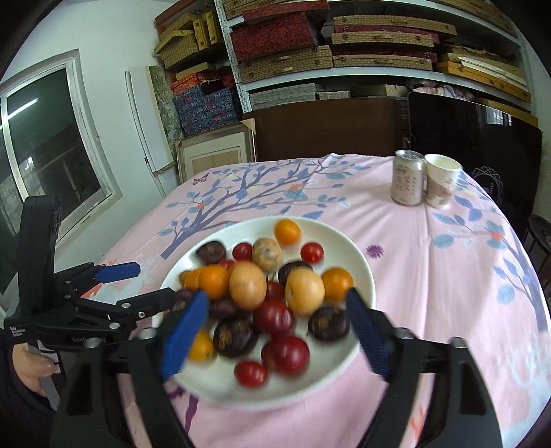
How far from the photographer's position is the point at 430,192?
0.304 meters

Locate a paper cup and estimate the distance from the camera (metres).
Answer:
[440,181], 0.273 metres

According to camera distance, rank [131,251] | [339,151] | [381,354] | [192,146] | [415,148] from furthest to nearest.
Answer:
[192,146], [339,151], [415,148], [131,251], [381,354]

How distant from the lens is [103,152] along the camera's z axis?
0.917 metres

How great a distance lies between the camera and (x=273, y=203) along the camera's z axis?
0.436 meters

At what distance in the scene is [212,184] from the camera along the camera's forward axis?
590mm

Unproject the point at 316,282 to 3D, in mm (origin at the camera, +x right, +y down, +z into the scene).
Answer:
(35, 43, 186)

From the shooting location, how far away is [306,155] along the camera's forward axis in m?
1.139

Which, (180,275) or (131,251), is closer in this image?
(180,275)

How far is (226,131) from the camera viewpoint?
3.920 feet

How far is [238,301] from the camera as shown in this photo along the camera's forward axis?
0.615 ft

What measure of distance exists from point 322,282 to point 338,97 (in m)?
1.134

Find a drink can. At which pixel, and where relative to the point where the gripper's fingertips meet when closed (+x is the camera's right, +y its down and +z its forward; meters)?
(407, 177), offset (0.223, -0.134, 0.175)

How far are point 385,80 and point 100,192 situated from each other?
6.088 feet

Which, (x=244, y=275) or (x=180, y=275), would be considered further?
(x=180, y=275)

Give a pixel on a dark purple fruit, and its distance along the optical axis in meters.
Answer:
(211,251), 0.286 meters

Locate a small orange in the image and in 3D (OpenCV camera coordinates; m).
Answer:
[287,232], at (0.014, -0.004, 0.287)

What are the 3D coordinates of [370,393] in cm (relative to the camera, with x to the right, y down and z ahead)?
(8.2, 13.9, 13.5)

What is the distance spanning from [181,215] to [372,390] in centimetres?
49.8

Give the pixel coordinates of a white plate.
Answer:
[344, 248]

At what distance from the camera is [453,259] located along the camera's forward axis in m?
0.212

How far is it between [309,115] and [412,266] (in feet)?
3.396
